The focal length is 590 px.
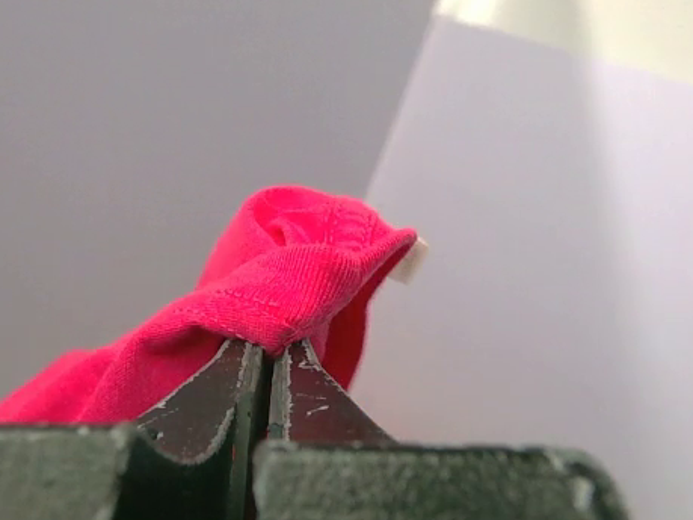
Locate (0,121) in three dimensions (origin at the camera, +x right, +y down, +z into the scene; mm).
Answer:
(-343, -138, 557)

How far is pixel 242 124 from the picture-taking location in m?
0.784

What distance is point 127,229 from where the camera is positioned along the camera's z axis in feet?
2.324

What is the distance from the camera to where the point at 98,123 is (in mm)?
633

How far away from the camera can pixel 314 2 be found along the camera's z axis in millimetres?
796

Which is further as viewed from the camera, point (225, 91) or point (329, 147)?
point (329, 147)

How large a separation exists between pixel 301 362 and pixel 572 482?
0.077 m

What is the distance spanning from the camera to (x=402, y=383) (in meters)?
0.971

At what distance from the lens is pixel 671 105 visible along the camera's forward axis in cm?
73.0

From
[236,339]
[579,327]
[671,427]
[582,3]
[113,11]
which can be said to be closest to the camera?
[236,339]

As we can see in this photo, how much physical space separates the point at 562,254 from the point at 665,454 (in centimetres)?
26.7

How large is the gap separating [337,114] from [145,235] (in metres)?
0.356

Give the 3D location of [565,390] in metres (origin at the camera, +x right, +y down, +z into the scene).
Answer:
(0.290, 0.174, 0.810)

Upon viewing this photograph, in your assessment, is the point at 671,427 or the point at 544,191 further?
the point at 544,191

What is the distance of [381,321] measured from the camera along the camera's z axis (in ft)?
3.271

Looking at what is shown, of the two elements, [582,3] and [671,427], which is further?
[582,3]

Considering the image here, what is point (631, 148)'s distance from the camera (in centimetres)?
75.6

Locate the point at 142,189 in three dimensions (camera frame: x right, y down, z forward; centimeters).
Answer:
(-24.9, -8.6, 70.5)

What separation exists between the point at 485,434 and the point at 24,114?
0.733 m

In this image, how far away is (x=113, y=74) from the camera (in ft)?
2.059

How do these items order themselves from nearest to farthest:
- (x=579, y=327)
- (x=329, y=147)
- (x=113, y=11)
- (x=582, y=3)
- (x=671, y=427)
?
(x=113, y=11), (x=671, y=427), (x=579, y=327), (x=329, y=147), (x=582, y=3)

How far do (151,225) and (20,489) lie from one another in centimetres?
74.2

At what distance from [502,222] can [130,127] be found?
0.520 meters
